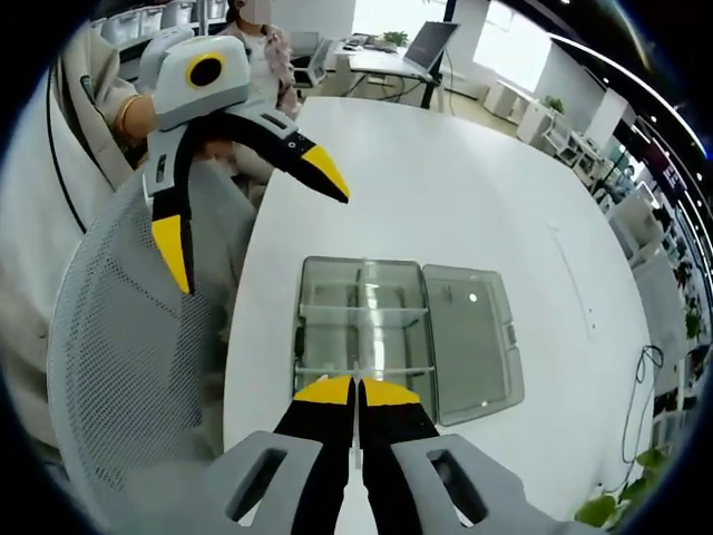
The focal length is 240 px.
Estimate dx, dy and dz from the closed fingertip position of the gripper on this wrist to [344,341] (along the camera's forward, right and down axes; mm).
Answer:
(106, -17, 8)

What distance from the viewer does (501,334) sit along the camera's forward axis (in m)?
0.224

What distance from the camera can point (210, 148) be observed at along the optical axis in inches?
6.35

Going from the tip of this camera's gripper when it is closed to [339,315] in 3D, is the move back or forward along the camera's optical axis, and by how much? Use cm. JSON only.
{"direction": "forward", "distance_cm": 8.6}

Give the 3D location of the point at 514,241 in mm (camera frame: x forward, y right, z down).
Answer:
(340, 272, -54)

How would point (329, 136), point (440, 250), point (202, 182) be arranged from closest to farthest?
1. point (202, 182)
2. point (440, 250)
3. point (329, 136)

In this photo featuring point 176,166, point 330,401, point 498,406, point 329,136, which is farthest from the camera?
point 329,136

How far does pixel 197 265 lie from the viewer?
0.724ft

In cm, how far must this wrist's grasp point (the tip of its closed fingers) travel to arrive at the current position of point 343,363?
10.0

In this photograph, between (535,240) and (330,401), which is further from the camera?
(535,240)

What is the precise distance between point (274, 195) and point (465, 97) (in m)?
5.042

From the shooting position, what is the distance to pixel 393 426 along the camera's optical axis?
6.5cm

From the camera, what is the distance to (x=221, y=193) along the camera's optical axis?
0.814 feet

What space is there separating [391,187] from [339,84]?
273.7 cm

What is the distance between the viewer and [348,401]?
81mm

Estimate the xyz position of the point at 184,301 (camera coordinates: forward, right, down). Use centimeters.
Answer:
(19.9, -18.2, 3.1)

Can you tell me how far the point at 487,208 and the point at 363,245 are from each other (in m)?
0.255

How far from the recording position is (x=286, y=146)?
0.150 meters

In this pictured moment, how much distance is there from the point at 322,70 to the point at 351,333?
2662 mm

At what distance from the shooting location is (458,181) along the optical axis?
40.1 centimetres

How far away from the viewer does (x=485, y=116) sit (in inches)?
112.81

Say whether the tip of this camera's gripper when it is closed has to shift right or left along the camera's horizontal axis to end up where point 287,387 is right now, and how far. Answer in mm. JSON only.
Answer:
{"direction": "left", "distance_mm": 71}

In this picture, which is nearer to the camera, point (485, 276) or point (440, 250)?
point (485, 276)

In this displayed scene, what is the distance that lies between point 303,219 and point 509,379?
1.061ft

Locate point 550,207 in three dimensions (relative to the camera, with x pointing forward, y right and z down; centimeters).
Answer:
(43.1, 49.2, -16.4)

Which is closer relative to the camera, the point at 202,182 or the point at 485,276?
the point at 202,182

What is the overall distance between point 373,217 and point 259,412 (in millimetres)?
279
